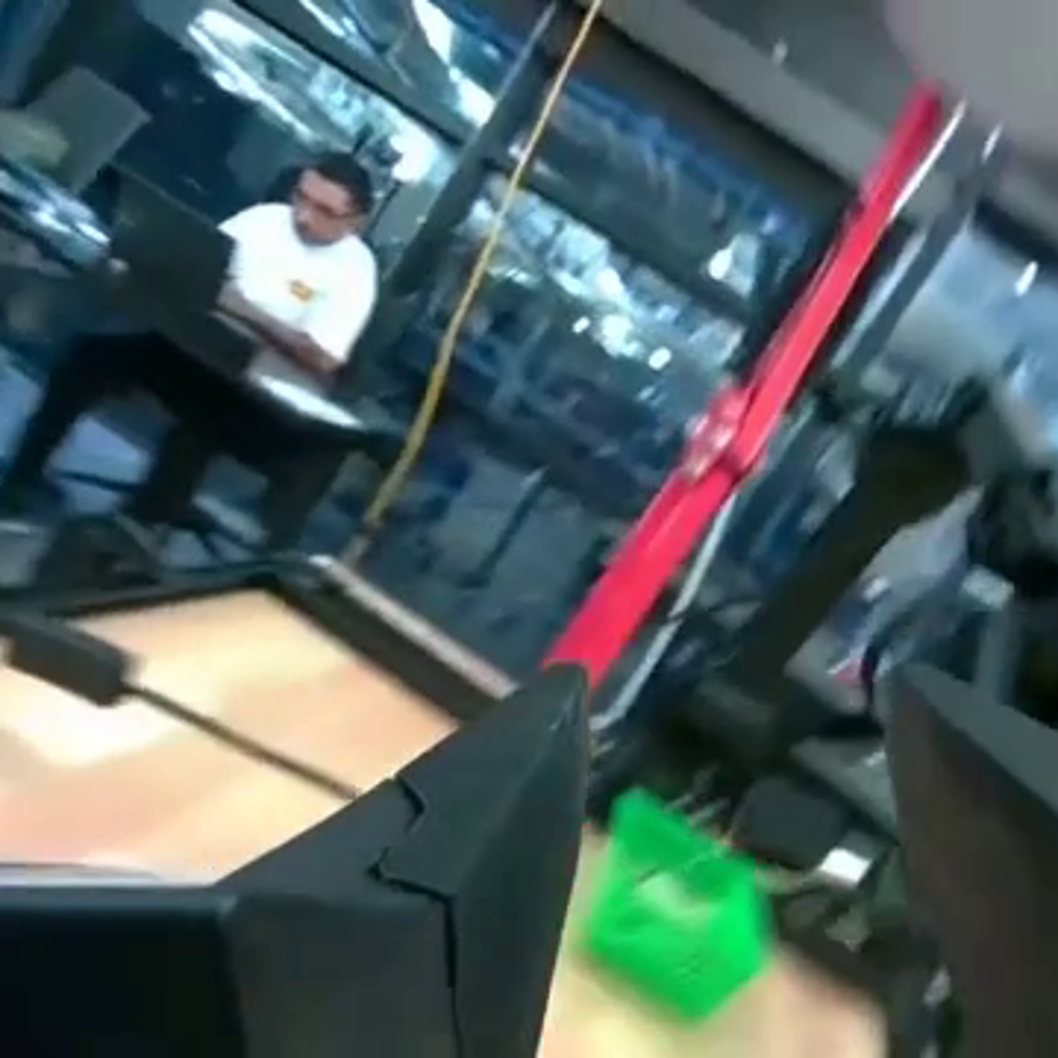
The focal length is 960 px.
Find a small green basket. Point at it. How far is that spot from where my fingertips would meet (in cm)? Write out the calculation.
Where the fingertips would meet: at (734, 704), depth ≈ 11.0 cm
Small green basket: at (680, 930), depth ≈ 57.3 cm
Ahead = object depth - fingertip depth = 57.3 - 11.0 = 46.3 cm
Right of the fingertips ≈ 1.1 cm
Down from the fingertips ≈ 21.8 cm
Distance = √(ahead² + right² + down²) = √(46.3² + 1.1² + 21.8²) = 51.2 cm
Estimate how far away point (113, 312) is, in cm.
212.7
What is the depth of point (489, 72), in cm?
344.3
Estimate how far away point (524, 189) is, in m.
3.517
